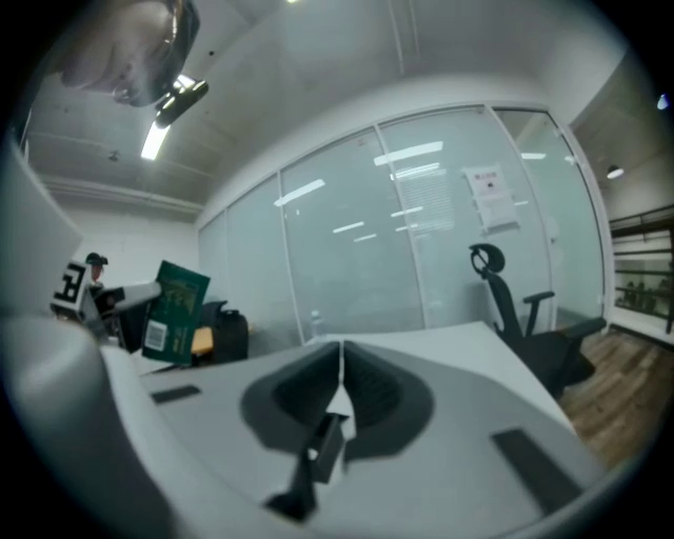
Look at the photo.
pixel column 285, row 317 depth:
147.9 centimeters
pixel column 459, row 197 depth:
89.4 centimeters
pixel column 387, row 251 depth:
110.5 centimeters
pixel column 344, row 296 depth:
123.4 centimeters
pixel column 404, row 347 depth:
63.5 centimeters
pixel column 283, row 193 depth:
147.4 centimeters
